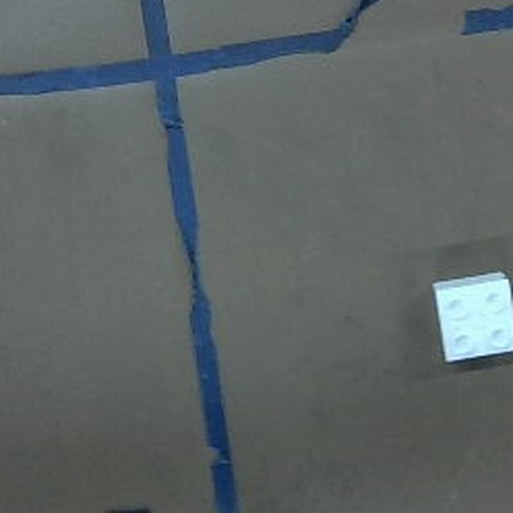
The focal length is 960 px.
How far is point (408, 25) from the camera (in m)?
0.42
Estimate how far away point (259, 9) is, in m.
0.42
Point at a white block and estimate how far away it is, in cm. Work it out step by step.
Pixel: (478, 327)
Opposite edges: (470, 278), (482, 354)
Size in the image = sqrt((482 - 470)^2 + (354 - 278)^2) = 77 px
Actual size: about 3.3 cm
Distance from the camera = focal length * actual size / size in the image = 960 * 3.3 / 77 = 41.1 cm
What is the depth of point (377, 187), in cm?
42.7
